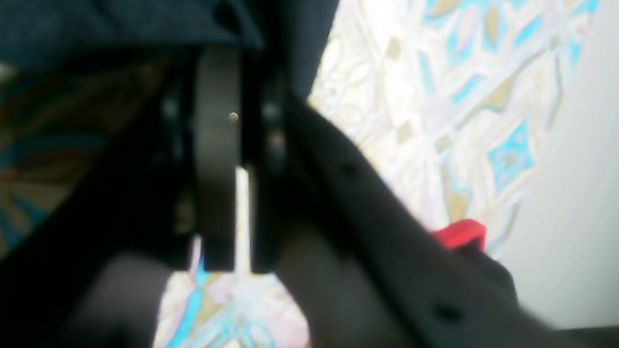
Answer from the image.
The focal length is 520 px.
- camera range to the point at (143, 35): 4in
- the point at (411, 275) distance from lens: 3in
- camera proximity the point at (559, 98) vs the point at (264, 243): the point at (264, 243)
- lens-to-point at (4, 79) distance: 4in
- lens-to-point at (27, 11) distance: 4in
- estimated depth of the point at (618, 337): 17in
